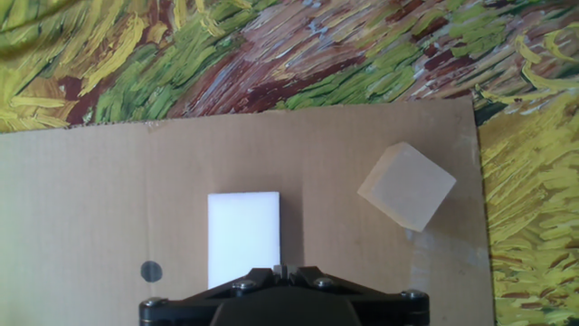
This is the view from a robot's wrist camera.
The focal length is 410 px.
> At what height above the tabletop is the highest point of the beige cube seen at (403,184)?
6.4 cm
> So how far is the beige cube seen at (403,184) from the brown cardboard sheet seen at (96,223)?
31.1 cm
